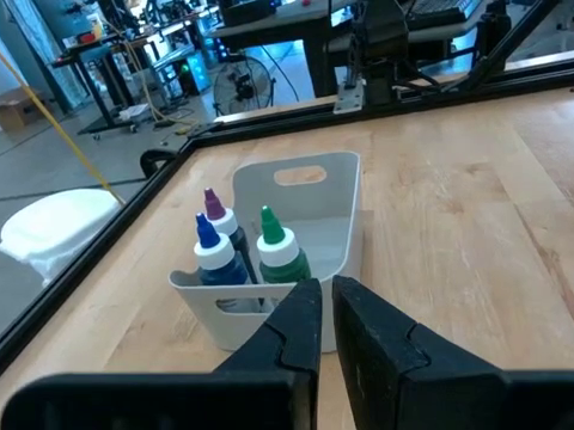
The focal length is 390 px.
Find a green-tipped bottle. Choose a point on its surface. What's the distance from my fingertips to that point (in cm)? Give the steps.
Where the fingertips would meet: at (322, 287), depth ≈ 11.0 cm
Green-tipped bottle: at (285, 266), depth ≈ 26.5 cm
Forward = object depth − fingertip depth = 26.5 − 11.0 = 15.5 cm
Right of the fingertips ≈ -1.1 cm
Down from the fingertips ≈ 1.3 cm
Straight-line distance = √(forward² + right² + down²) = √(15.5² + (-1.1)² + 1.3²) = 15.6 cm
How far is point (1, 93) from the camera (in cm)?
481.8
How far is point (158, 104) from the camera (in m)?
4.227
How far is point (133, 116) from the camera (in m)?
4.023
